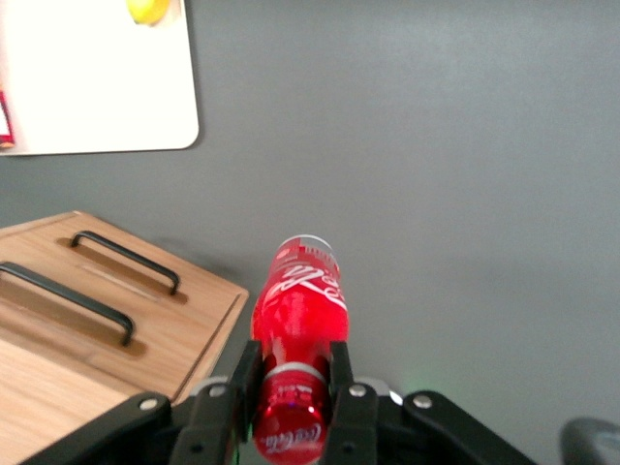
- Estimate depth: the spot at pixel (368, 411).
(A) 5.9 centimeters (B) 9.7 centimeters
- (B) 9.7 centimeters
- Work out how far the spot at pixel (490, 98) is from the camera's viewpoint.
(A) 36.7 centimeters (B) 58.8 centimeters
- (B) 58.8 centimeters
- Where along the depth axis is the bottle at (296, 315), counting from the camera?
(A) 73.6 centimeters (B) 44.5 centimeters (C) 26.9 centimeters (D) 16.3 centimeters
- (D) 16.3 centimeters
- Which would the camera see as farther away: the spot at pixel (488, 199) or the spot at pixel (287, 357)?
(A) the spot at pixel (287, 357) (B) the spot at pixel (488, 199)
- (B) the spot at pixel (488, 199)
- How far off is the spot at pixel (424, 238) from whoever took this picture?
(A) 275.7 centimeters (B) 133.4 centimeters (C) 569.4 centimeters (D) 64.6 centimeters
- (D) 64.6 centimeters
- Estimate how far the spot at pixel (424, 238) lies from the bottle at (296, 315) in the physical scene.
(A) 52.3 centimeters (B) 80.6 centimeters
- (A) 52.3 centimeters
